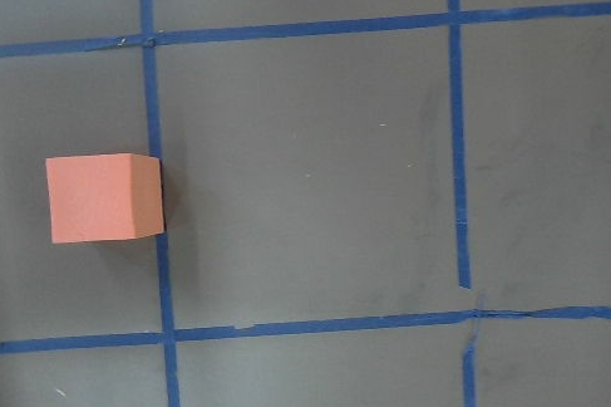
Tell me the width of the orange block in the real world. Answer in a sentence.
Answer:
The width of the orange block is 0.079 m.
